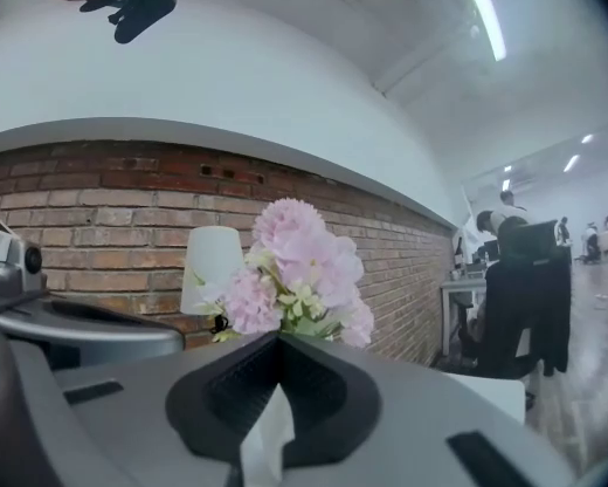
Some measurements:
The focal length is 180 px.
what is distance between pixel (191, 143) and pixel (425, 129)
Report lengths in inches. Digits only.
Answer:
133.0
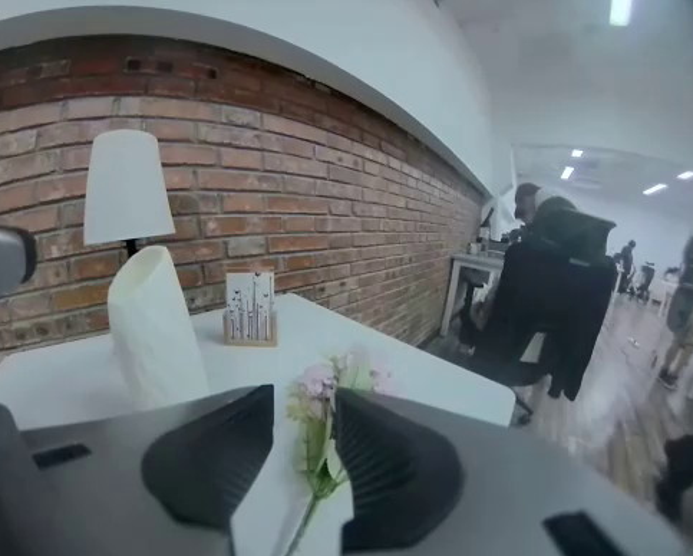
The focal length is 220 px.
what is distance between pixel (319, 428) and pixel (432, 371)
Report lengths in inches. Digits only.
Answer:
8.6
